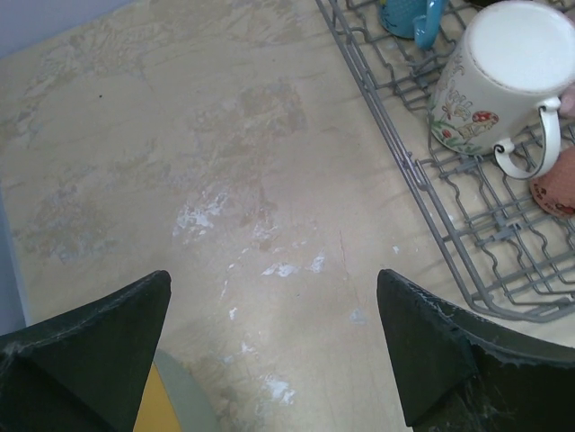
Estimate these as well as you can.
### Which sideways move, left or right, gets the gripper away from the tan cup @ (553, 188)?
Left.

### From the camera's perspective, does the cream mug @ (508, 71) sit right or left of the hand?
Right.

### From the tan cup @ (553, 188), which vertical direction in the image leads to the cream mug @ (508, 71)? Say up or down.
Up.

